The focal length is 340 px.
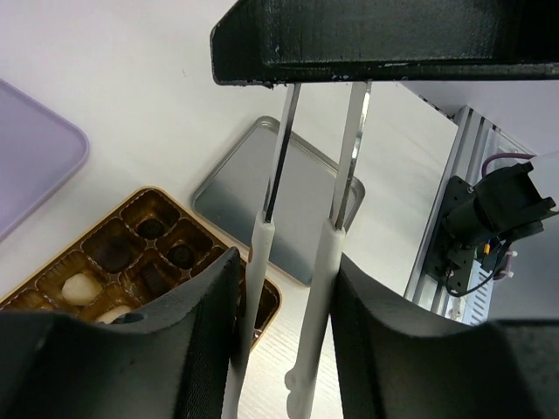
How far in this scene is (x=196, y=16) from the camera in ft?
1.750

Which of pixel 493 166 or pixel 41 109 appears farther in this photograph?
pixel 493 166

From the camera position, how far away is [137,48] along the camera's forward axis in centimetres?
46.7

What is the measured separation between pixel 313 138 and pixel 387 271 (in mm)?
218

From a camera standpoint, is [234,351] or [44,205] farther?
[44,205]

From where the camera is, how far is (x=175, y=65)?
478 millimetres

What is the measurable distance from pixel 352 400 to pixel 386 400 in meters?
0.033

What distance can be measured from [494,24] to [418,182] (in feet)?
1.647

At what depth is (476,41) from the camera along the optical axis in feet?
0.259

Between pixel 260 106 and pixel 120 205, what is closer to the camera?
pixel 120 205

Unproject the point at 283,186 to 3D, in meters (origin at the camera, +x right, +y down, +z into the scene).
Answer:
(-0.001, -0.033, 0.458)

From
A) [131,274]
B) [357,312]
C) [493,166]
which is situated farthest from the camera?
[493,166]

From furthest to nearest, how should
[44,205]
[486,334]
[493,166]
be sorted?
[493,166] → [44,205] → [486,334]

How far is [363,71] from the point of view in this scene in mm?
80

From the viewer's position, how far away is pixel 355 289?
97 millimetres

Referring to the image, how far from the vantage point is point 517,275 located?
1.776 ft

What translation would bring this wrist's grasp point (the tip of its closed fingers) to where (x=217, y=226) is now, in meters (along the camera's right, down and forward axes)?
(-0.075, -0.001, 0.248)

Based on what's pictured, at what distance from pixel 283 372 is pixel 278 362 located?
0.011m

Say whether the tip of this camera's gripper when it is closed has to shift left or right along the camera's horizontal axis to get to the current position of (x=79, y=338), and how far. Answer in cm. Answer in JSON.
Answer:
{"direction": "left", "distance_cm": 2.4}

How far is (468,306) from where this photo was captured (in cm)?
47.8

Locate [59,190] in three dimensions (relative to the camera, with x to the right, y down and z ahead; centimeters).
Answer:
(-23.6, -2.2, 35.6)

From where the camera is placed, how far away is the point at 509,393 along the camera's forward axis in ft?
0.113

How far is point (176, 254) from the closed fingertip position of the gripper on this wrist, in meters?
0.210

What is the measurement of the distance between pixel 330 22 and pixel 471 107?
2.415 feet

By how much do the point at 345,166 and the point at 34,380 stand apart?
9.2 cm

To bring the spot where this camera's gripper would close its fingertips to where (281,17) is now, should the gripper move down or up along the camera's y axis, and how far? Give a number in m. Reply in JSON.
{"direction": "up", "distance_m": 0.062}

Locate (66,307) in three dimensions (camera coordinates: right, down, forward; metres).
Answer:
(-0.189, 0.084, 0.295)
